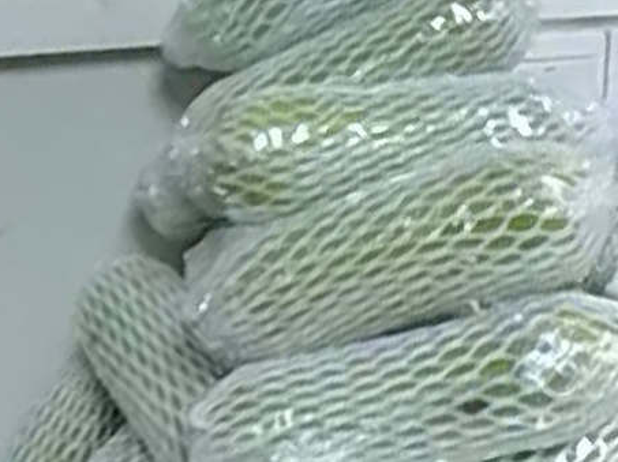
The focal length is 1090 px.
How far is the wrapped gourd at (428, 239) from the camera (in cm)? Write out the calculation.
Edge pixels: (186, 300), (617, 191)
Physical size: about 22.9 cm
Apparent size = sqrt((617 - 186)^2 + (300 - 191)^2) = 445 px
Distance from the camera = focal length * physical size / apparent size = 1090 * 22.9 / 445 = 56.1 cm
